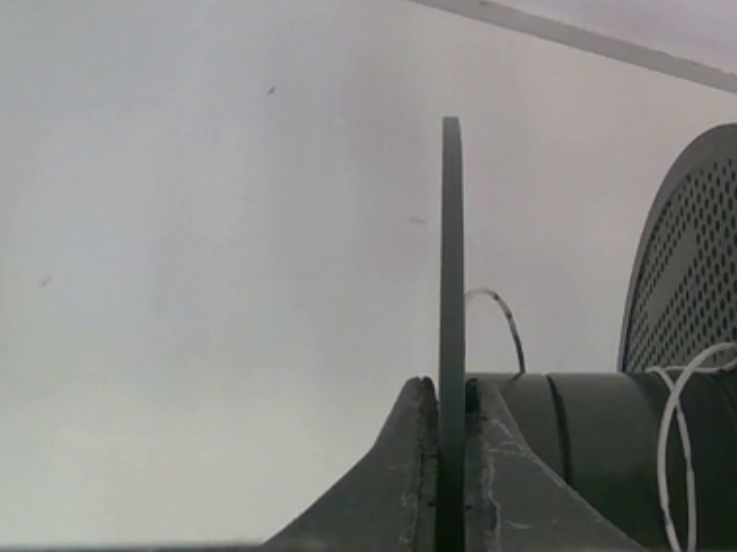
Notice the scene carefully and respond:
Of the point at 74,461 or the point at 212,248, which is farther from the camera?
the point at 212,248

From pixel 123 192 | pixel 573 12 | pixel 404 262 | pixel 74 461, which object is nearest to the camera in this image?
pixel 74 461

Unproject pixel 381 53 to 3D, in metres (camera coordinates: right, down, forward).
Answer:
(0.010, -0.155, 0.589)

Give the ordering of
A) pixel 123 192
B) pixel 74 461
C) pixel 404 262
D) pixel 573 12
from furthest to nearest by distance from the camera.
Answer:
1. pixel 573 12
2. pixel 404 262
3. pixel 123 192
4. pixel 74 461

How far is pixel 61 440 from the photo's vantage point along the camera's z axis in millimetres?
436

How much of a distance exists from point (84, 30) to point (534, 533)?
514 millimetres

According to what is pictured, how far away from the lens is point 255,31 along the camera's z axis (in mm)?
563

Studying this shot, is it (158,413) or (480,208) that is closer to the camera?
(158,413)

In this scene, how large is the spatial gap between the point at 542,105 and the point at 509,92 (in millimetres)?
28

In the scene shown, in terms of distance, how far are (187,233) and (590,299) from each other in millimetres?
270

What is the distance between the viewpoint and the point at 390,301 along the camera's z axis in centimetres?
52.0

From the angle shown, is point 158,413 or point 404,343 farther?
point 404,343

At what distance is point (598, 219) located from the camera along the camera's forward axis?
23.38 inches

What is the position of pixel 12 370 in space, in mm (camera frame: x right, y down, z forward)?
(-178, 49, 442)

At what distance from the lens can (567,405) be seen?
17.5 centimetres

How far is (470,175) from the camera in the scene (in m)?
0.574

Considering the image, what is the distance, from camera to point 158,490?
0.440m

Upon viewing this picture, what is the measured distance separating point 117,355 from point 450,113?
279mm

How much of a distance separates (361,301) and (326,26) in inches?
7.91

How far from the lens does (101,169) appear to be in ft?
1.627

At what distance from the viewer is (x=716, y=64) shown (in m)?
0.696

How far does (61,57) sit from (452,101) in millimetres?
252

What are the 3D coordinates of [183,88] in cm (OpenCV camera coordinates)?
(-11.2, -11.5, 53.2)
